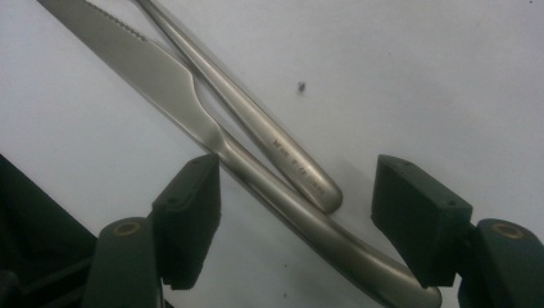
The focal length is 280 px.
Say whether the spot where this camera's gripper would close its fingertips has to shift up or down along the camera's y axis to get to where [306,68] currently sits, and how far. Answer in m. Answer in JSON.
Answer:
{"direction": "up", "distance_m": 0.044}

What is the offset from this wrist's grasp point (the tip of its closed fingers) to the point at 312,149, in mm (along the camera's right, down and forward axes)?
(9, -9, 9)

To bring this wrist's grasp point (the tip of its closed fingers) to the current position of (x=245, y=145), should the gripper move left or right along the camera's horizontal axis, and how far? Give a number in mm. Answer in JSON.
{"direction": "left", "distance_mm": 20}

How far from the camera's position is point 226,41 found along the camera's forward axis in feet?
0.408

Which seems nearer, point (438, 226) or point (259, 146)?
point (438, 226)

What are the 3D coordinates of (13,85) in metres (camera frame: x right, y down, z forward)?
(-0.118, -0.031, 0.126)

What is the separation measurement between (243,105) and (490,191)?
4.45 inches

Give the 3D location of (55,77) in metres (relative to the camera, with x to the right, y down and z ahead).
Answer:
(-0.098, -0.035, 0.126)

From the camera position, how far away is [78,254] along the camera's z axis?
12.2 centimetres

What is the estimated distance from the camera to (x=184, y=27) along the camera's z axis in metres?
0.125

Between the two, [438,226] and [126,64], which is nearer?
[438,226]

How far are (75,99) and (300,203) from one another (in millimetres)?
112

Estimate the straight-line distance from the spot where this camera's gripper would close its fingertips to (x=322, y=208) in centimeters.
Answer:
2.2

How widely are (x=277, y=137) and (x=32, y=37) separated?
12.1cm

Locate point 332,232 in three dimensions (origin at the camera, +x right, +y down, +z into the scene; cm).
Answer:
(2.6, 3.4, 11.9)

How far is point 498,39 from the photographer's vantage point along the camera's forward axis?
121mm

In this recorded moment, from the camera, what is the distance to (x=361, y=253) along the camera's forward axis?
0.387 ft

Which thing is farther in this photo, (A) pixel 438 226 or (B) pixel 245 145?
(B) pixel 245 145

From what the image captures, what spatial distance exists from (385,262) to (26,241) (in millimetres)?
157

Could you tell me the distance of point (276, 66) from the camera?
4.85 inches

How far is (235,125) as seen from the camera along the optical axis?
4.84 inches

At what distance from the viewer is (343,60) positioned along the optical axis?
4.83 inches

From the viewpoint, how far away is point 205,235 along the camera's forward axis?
80 millimetres

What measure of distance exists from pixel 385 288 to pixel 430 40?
0.109 m

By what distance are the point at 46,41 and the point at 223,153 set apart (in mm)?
97
